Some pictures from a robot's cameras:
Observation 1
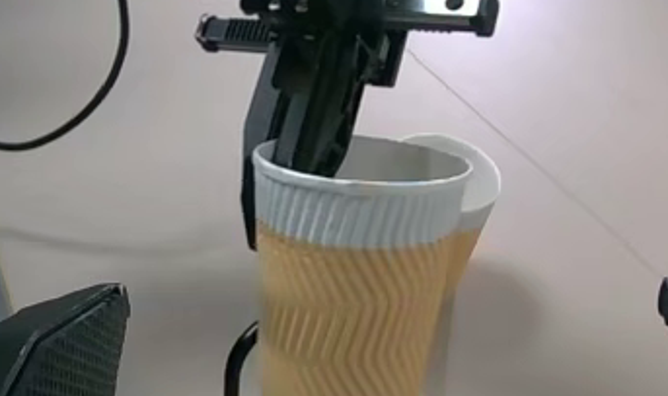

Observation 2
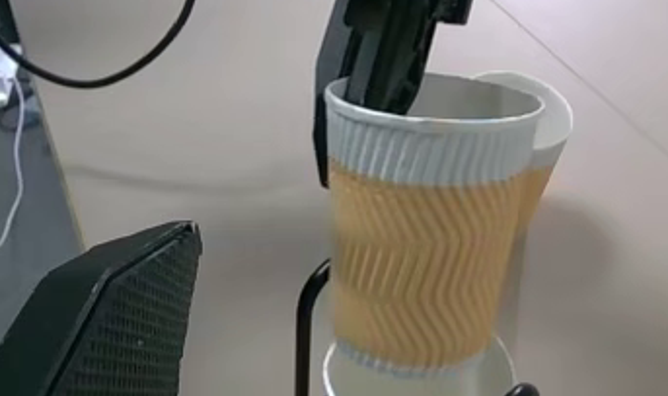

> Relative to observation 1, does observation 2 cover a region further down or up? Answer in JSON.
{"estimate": "down"}
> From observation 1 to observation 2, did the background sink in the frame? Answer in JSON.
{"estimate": "no"}
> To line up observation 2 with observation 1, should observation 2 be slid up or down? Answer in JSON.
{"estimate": "down"}
